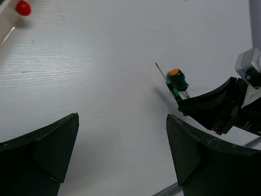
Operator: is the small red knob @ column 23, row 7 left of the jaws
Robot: yep
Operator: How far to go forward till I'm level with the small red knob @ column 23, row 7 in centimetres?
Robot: approximately 14.7 centimetres
